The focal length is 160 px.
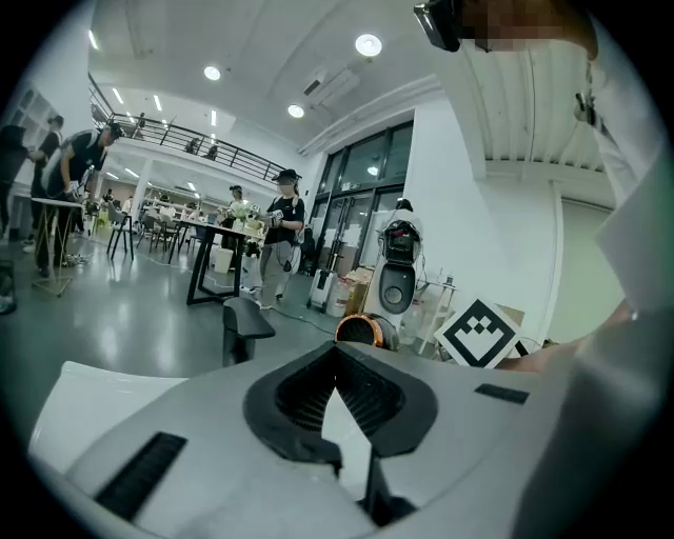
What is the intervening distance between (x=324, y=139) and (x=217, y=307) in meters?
5.823

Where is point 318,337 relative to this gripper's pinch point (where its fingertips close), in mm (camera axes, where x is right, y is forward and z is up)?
(-146, 1291, -617)

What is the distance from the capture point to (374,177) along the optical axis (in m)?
3.619

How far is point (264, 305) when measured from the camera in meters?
1.693

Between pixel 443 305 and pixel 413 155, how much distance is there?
268.5cm

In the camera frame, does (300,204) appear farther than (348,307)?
No

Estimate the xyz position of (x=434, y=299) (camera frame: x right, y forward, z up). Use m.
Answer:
(1.250, 1.755, -0.421)

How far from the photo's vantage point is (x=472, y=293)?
5.305 ft

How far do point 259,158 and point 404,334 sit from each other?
21.681 ft

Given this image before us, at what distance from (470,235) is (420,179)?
1270mm

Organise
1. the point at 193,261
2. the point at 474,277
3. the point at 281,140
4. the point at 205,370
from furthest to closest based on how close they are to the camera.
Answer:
the point at 281,140 > the point at 193,261 > the point at 474,277 > the point at 205,370

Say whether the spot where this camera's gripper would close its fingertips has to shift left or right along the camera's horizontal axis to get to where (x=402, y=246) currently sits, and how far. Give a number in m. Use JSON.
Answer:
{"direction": "right", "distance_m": 0.625}

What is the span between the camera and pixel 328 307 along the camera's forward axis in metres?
2.053

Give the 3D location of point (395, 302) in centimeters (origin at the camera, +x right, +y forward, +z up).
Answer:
(56.2, 136.5, -33.7)

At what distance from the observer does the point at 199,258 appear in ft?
3.729

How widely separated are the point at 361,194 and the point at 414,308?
3.083m

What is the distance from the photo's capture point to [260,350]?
96.9cm

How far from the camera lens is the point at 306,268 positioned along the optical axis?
4805mm

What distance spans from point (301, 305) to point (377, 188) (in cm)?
299.0

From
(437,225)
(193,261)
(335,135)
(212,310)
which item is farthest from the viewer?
(335,135)

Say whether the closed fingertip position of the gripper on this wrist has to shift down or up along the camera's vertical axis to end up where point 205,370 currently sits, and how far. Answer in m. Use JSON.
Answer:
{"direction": "down", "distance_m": 0.498}

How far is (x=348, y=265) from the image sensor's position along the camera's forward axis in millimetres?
3746

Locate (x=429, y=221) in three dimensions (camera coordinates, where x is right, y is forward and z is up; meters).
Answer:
(1.456, 2.162, 0.672)

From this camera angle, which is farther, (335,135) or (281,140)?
(281,140)

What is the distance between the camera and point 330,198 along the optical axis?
4588 mm

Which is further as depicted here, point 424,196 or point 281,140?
point 281,140

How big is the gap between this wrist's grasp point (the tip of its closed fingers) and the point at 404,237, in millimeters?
1441
